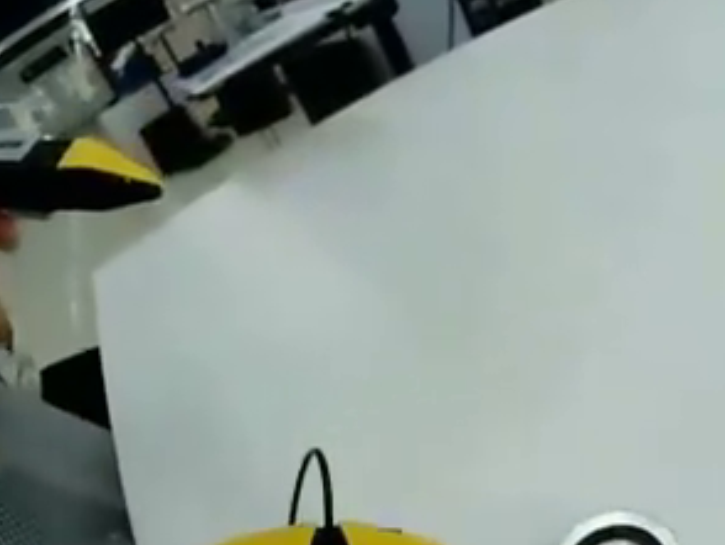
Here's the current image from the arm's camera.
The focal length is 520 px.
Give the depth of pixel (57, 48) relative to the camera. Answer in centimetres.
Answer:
about 420.3 centimeters
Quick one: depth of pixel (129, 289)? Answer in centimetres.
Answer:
about 43.5 centimeters
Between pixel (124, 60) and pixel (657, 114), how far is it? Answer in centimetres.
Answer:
about 376.4 centimeters
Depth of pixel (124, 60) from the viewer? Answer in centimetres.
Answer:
about 324.6 centimeters
